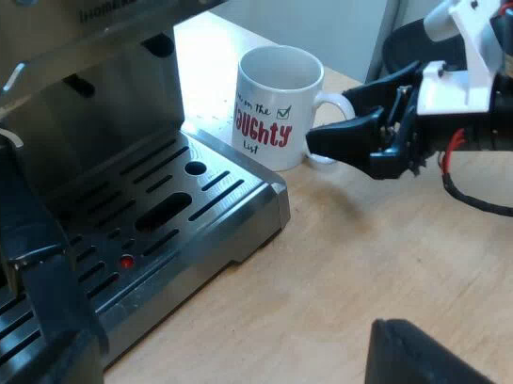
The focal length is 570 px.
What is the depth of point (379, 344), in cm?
11.0
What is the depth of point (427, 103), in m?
0.430
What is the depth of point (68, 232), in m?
0.425
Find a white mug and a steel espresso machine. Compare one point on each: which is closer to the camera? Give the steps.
White mug: at (280, 96), depth ~ 50.6 cm
Steel espresso machine: at (74, 211), depth ~ 44.0 cm
Depths: 44.0 < 50.6
Answer: steel espresso machine
